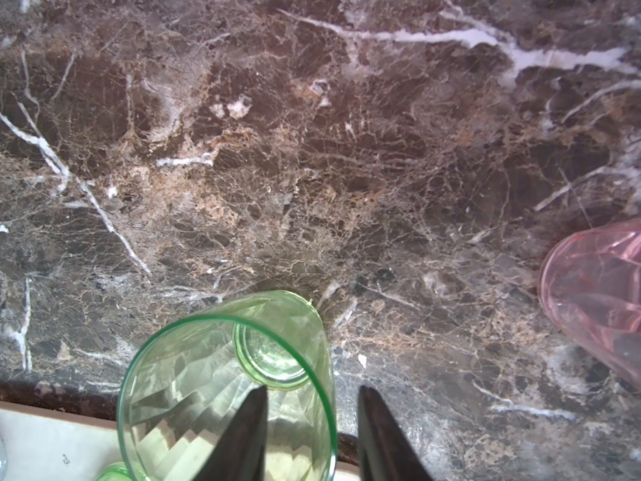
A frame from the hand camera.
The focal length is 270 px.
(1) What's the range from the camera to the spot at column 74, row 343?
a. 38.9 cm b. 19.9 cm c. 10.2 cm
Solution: b
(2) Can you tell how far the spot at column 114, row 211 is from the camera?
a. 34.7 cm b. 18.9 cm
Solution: b
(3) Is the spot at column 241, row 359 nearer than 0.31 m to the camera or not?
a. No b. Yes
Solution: b
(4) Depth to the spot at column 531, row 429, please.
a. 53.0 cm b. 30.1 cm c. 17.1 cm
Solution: c
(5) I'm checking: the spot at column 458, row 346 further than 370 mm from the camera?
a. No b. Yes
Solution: a
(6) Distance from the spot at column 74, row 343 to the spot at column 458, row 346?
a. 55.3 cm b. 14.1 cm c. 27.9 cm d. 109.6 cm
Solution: c
